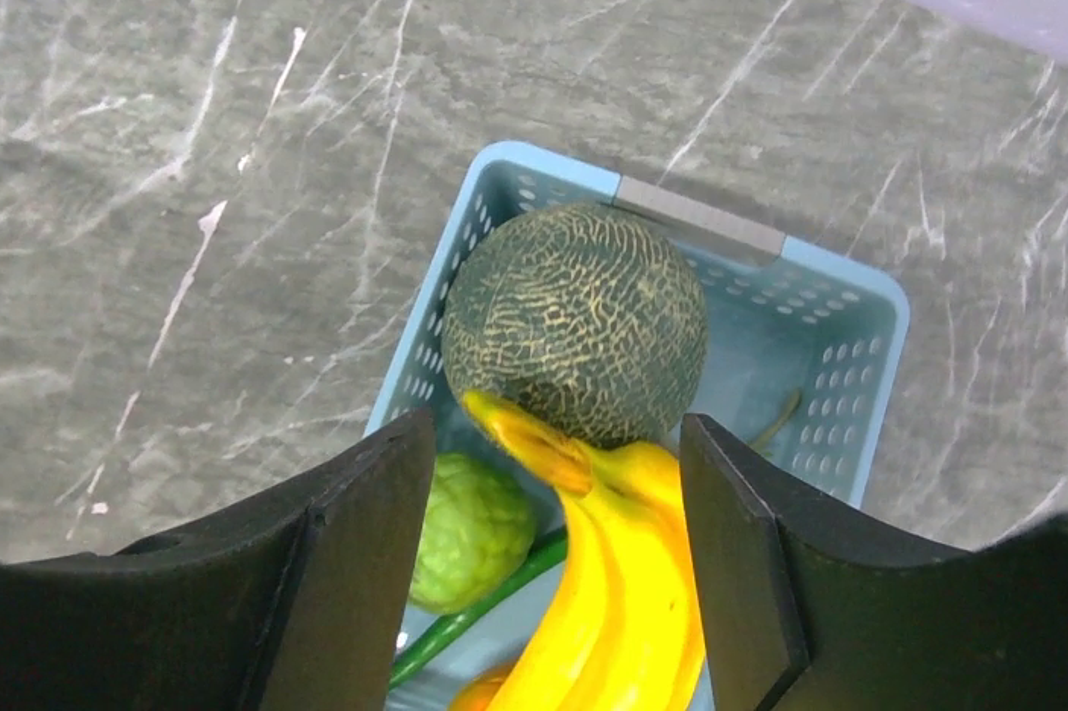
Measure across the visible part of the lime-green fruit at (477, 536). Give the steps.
True size ≈ 6.2 cm
Edges: (463, 609), (491, 469)
Size in the image = √((491 - 463)² + (609 - 469)²) = 143 px
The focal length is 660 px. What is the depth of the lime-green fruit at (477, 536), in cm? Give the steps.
Depth = focal length × true size / size in the image = 660 × 6.2 / 143 = 28.6 cm
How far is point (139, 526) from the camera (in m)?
0.343
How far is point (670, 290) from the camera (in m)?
0.262
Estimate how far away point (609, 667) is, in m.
0.249
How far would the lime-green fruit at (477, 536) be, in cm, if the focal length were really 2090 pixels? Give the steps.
Depth = focal length × true size / size in the image = 2090 × 6.2 / 143 = 90.6 cm
